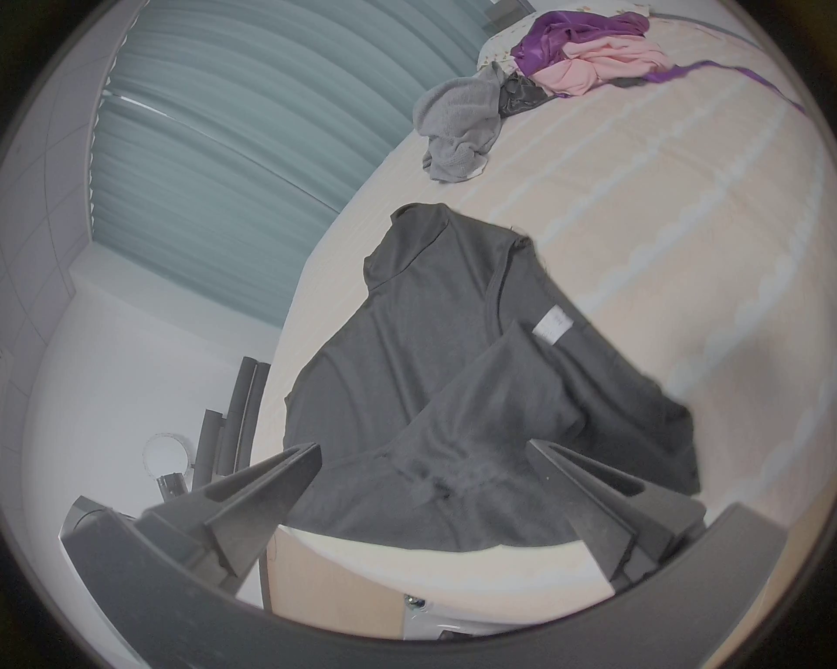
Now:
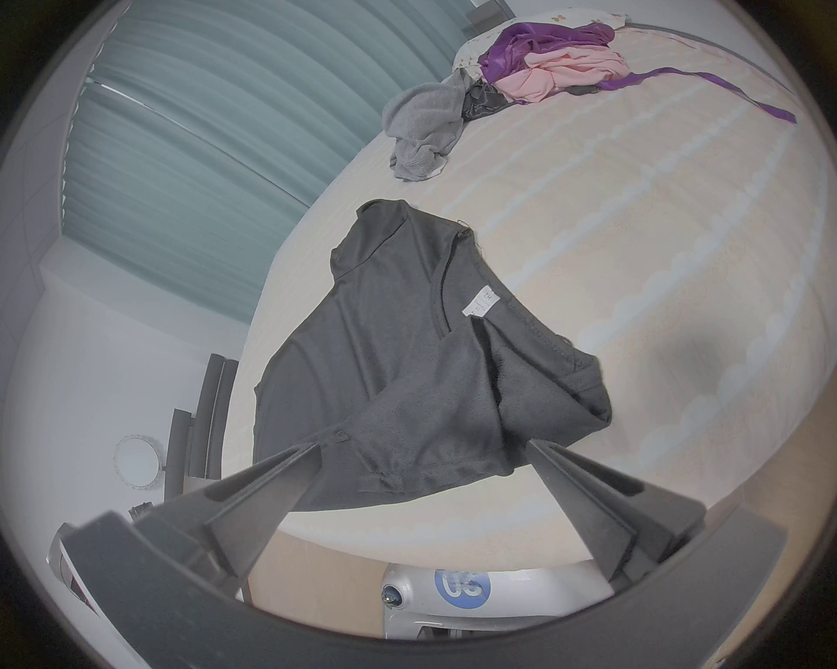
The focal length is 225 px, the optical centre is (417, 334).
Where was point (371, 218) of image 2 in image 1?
[407, 224]
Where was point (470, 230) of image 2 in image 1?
[528, 239]
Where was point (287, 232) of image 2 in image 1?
[317, 238]
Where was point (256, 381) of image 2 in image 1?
[286, 391]
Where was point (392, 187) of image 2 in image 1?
[428, 189]
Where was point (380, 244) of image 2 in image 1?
[419, 253]
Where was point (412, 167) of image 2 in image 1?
[450, 167]
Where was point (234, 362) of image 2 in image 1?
[266, 366]
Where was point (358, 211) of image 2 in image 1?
[393, 216]
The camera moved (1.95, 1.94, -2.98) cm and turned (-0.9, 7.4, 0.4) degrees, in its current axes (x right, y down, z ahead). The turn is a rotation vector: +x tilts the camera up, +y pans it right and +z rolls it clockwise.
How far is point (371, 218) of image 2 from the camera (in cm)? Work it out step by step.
Same point in image 1: (407, 224)
Lens distortion: too large to triangulate
Depth by eye ≈ 33.1 cm
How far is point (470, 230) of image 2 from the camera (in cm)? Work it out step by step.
Same point in image 1: (528, 239)
Lens distortion: too large to triangulate
Depth by eye ≈ 21.6 cm
